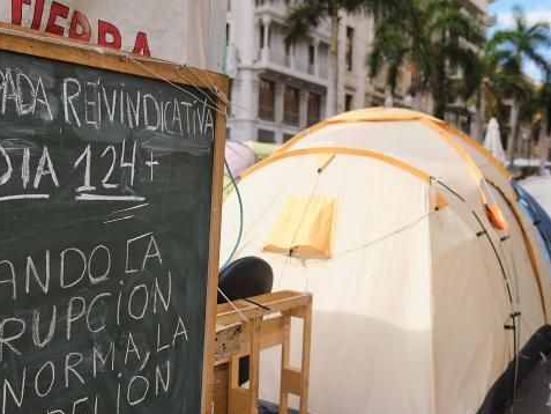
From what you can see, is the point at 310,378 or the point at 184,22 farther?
the point at 310,378

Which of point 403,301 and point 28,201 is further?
point 403,301

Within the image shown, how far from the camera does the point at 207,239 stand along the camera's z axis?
2.20m

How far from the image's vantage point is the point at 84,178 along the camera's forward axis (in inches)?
68.5

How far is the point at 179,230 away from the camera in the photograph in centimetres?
207

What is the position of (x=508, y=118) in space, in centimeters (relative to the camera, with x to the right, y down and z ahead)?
(2117, -800, 5531)

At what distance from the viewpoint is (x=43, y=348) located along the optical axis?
1.65 meters

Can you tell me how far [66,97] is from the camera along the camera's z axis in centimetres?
167

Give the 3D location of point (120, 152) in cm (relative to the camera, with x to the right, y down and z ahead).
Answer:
(-49, -17, 184)

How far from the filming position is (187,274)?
211cm

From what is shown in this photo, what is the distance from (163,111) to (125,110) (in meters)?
0.17

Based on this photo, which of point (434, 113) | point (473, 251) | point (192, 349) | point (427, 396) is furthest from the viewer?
point (434, 113)

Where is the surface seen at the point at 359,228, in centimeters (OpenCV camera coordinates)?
(59, 15, 418)

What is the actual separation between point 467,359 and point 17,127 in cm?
329

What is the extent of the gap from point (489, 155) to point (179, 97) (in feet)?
16.4

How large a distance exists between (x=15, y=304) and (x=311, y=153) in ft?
11.1

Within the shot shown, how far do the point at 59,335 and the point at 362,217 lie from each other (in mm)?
2847

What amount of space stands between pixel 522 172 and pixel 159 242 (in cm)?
4512

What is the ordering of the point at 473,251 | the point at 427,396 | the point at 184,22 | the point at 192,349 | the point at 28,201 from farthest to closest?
the point at 473,251 → the point at 427,396 → the point at 184,22 → the point at 192,349 → the point at 28,201

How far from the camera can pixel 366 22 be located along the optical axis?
3633cm

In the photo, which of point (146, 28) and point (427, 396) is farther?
point (427, 396)

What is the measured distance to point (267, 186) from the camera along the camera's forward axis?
185 inches

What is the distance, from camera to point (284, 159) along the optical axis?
190 inches
